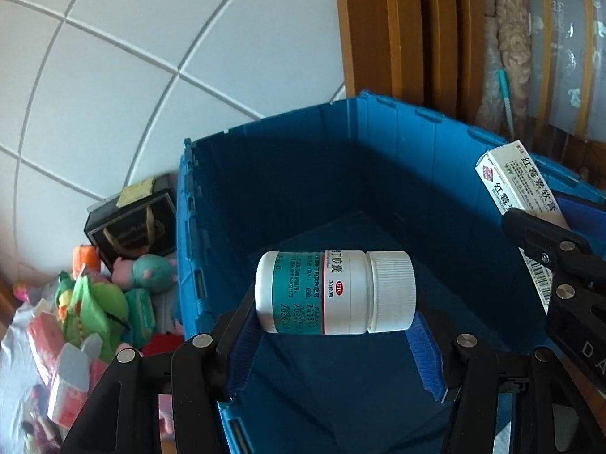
Of the big blue crate at (369, 171) and the white pill bottle at (307, 292), the camera is closer to the white pill bottle.
The width of the white pill bottle at (307, 292) is 3.0 cm.
The distance from the white pill bottle at (307, 292) to the big blue crate at (369, 171) is 57.2 cm.
From where the picture was taken, the dark gift box at (140, 228) is about 56.8 cm away.
